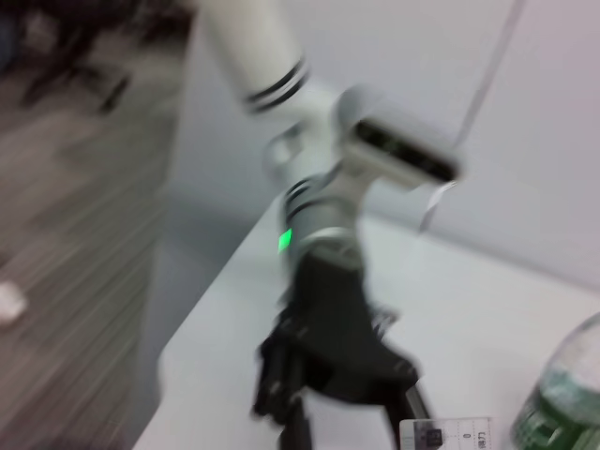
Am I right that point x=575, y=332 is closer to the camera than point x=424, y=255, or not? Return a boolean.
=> true
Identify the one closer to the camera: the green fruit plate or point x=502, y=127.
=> The camera can't see the green fruit plate from here.
